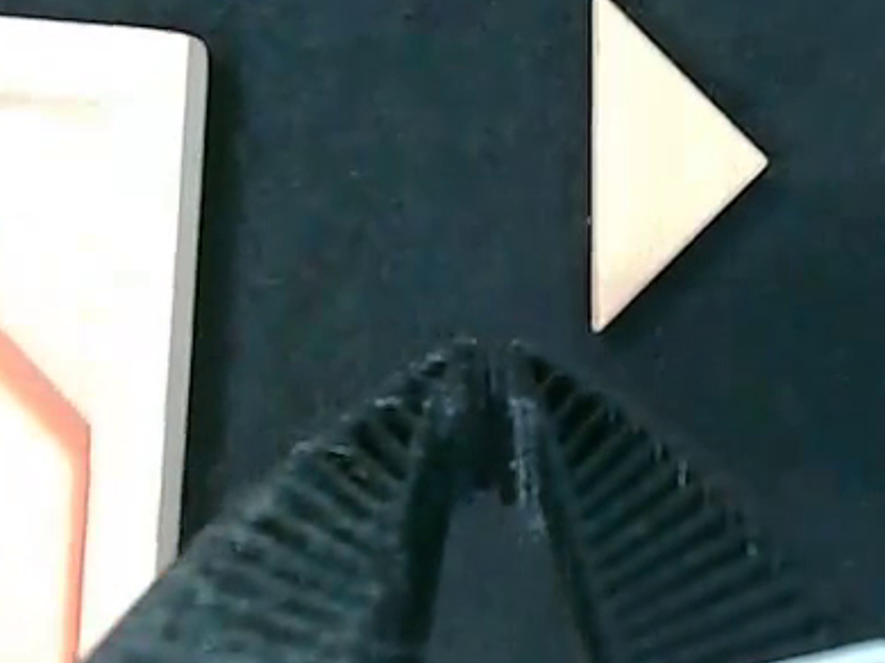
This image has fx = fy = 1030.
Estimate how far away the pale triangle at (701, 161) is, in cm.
15.1
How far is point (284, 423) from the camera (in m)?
0.16
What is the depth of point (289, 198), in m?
0.16
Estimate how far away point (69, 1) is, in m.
0.15
